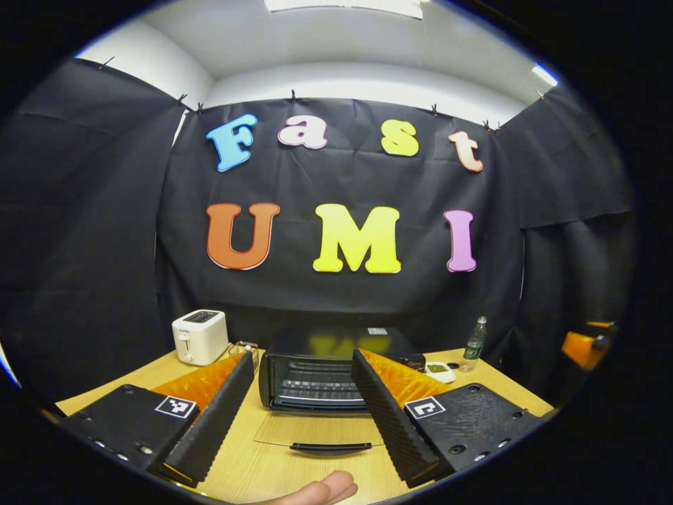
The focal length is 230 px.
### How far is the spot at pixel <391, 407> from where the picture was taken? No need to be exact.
3 in

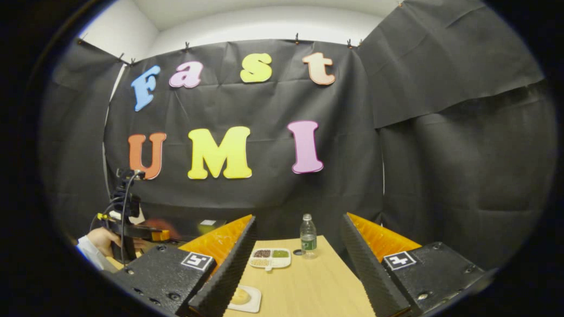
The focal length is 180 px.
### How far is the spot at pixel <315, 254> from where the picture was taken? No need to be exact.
23 in

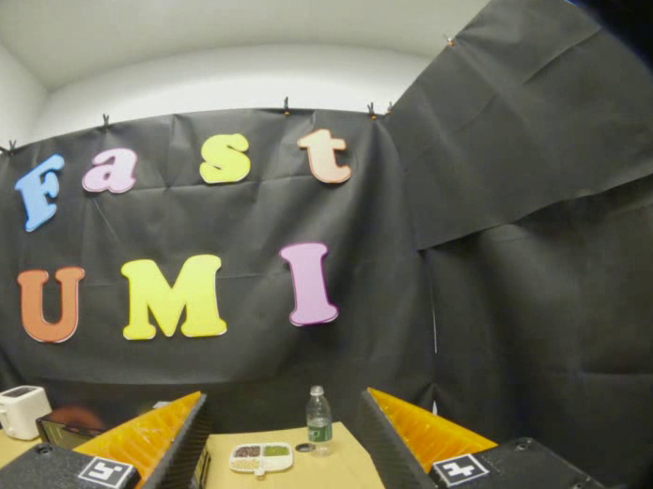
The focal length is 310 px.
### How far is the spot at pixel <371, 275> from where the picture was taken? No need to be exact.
42 in

